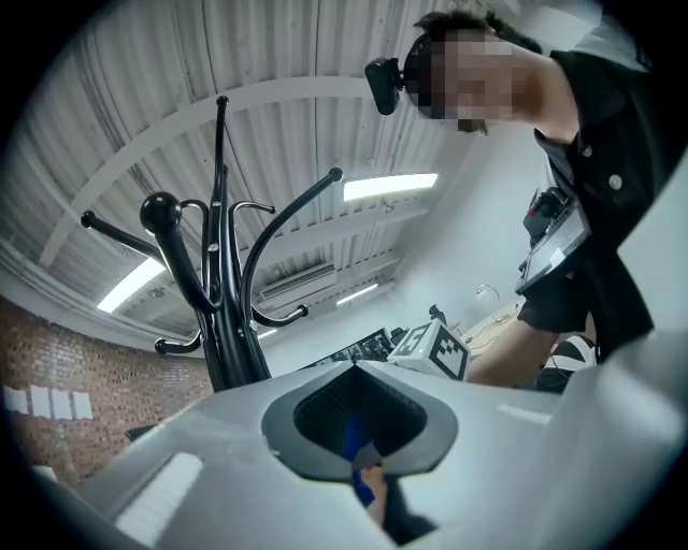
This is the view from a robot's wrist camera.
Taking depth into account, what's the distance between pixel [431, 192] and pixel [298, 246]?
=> approx. 2.54 metres
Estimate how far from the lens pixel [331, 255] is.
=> approx. 3.25 metres
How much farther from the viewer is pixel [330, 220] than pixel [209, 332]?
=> approx. 2.24 metres
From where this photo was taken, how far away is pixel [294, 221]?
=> approx. 2.08 metres
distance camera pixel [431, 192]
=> approx. 2.60 metres
